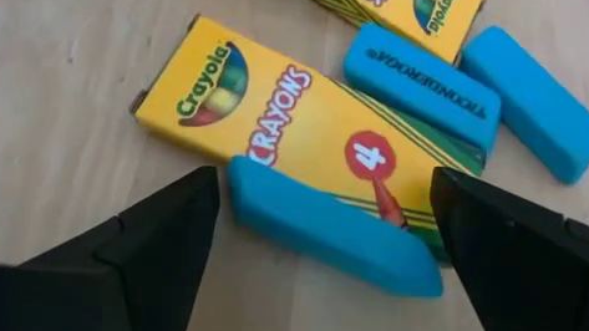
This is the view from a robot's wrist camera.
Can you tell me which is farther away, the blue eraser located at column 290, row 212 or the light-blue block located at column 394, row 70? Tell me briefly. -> Probably the light-blue block.
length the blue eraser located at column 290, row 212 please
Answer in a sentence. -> It's about 5.8 cm long.
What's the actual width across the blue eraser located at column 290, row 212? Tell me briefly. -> Probably around 1.6 cm.
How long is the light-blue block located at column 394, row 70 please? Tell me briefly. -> Best guess, 5.2 cm.
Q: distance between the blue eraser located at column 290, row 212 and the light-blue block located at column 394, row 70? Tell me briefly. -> Straight line: 5.5 cm.
